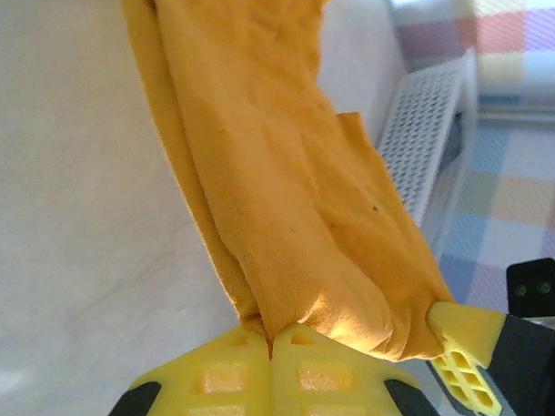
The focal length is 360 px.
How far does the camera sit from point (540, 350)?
0.665 ft

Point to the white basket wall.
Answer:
[428,133]

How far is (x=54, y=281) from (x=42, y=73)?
0.12m

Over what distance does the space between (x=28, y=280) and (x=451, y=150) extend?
2.247 ft

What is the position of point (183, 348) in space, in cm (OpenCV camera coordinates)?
(-8.5, 12.7, 32.1)

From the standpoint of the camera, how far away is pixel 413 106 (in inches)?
22.11

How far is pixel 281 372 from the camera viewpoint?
66 millimetres

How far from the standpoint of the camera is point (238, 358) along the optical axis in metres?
0.07

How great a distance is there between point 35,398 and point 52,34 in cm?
22.1

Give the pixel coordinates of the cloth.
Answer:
(282, 197)

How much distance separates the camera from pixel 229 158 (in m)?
0.12

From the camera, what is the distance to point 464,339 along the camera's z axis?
198mm

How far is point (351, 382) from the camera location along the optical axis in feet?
0.22

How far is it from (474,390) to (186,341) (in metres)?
0.23

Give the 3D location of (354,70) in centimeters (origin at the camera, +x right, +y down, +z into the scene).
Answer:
(10.4, -18.5, 48.2)

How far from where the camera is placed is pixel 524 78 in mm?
608

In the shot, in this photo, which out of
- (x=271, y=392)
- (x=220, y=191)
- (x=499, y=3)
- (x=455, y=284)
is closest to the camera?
(x=271, y=392)

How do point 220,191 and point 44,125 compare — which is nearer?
point 220,191

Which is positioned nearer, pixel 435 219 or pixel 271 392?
pixel 271 392
